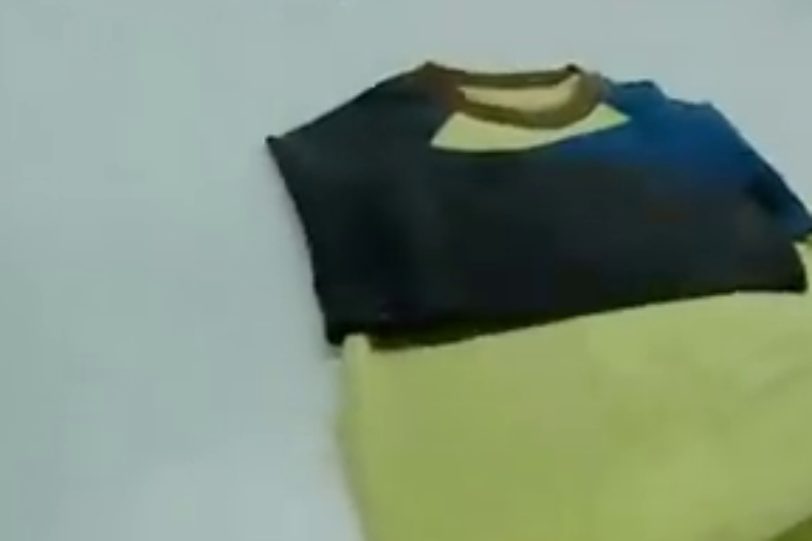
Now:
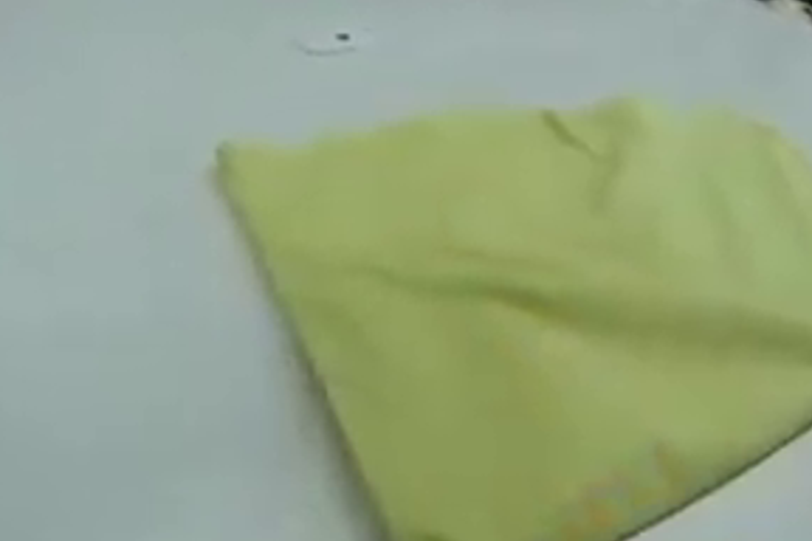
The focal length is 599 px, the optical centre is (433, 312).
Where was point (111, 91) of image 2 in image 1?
[161, 42]
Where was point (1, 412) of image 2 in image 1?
[90, 267]
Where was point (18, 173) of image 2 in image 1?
[93, 108]
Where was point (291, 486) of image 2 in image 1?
[267, 308]
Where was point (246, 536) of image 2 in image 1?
[237, 334]
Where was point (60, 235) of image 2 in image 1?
[128, 154]
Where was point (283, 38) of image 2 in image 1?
out of view
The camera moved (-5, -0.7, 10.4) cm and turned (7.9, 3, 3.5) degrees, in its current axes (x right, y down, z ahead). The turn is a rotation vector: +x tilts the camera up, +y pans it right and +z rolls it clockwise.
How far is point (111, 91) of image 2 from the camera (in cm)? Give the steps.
Same point in image 1: (161, 42)
Lens distortion: too large to triangulate
Depth by eye: about 30.2 cm
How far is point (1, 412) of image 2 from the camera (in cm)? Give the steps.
Same point in image 1: (90, 267)
Lens distortion: too large to triangulate
Depth by eye: about 14.9 cm
